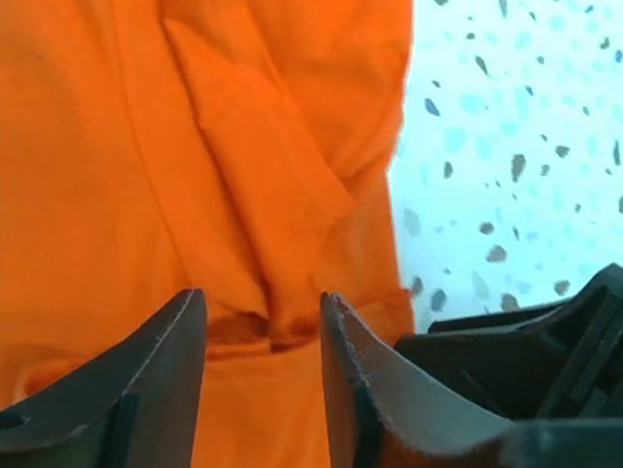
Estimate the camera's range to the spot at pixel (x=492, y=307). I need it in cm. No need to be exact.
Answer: 41 cm
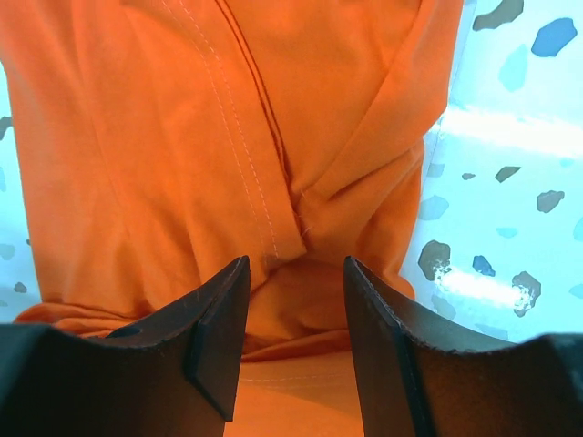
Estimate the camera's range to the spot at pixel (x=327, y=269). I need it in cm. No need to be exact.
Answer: 16 cm
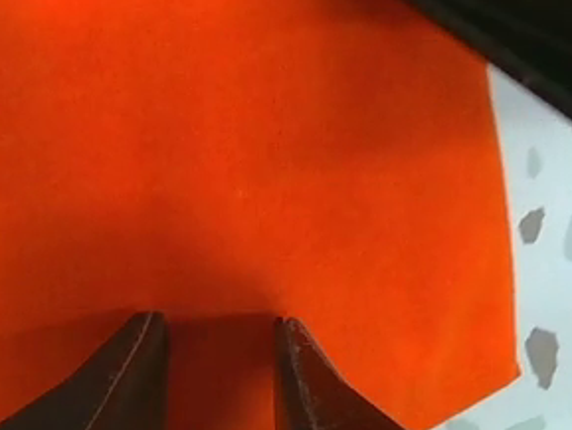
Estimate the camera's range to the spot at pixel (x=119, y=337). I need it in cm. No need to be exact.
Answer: 13 cm
